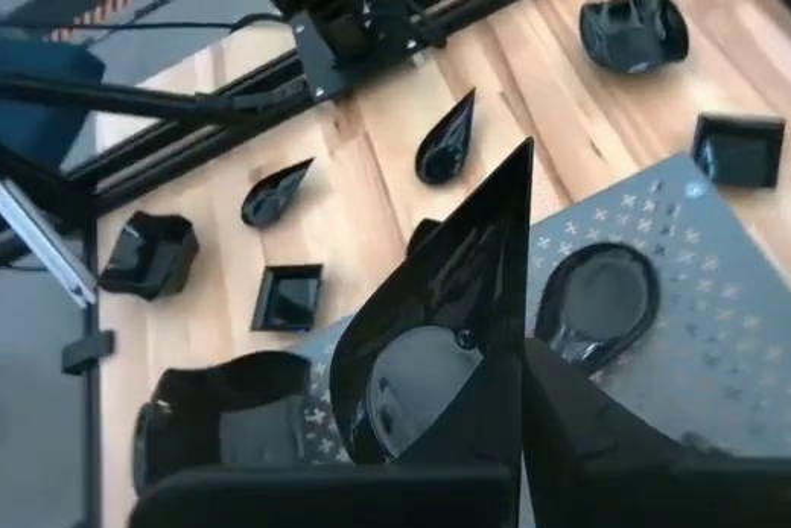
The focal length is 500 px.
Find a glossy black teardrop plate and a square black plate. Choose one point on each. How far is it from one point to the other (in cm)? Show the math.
Glossy black teardrop plate: pixel (601, 294), depth ≈ 22.0 cm
Square black plate: pixel (736, 149), depth ≈ 38.0 cm
Gap in the image plane ≈ 18.2 cm
Depth gap = 38.0 − 22.0 = 16.0 cm
Total distance = √(gap in the image plane² + depth gap²) = √(18.2² + 16.0²) = 24.2 cm
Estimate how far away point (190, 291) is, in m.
0.483
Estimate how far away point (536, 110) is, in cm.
45.4
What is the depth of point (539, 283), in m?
0.242
